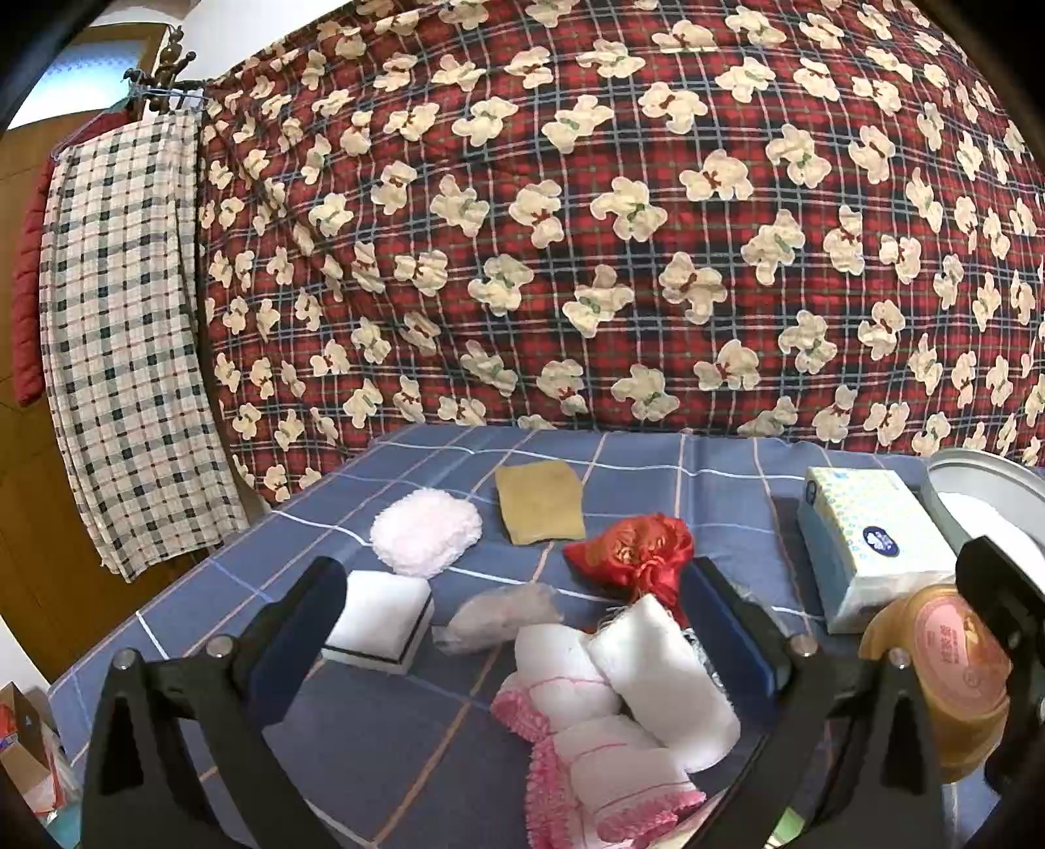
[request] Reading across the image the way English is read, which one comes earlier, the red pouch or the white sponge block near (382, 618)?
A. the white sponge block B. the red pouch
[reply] A. the white sponge block
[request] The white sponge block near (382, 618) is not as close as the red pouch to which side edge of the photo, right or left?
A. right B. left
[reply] A. right
